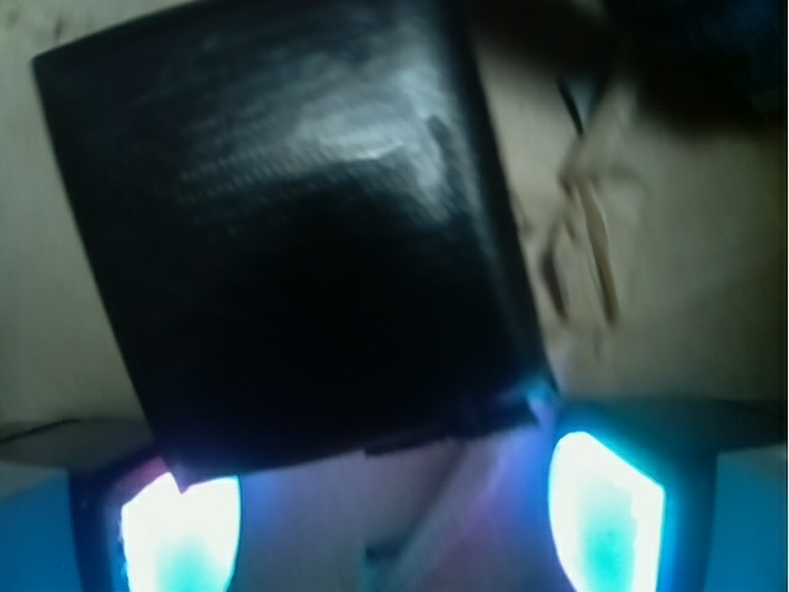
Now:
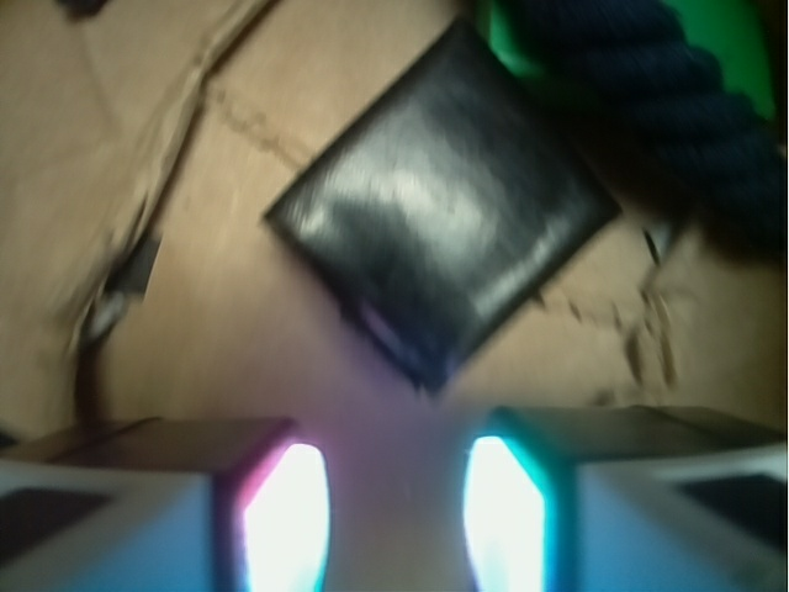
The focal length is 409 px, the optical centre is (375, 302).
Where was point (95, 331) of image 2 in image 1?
out of view
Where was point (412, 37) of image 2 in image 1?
out of view
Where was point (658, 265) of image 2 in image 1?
[582, 136]
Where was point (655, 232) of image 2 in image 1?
[573, 84]
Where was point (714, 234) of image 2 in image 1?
[667, 87]
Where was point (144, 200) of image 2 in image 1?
out of view
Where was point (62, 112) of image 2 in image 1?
out of view
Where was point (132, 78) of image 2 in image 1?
out of view
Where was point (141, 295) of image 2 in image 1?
out of view
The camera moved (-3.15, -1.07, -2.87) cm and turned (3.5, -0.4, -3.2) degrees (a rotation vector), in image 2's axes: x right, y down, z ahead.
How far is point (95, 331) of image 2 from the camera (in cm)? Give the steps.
Match in image 1: out of view, so can't triangulate
Estimated depth ≈ 7.8 cm
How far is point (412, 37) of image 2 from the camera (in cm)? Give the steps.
Match in image 1: out of view, so can't triangulate
Estimated depth ≈ 8.0 cm
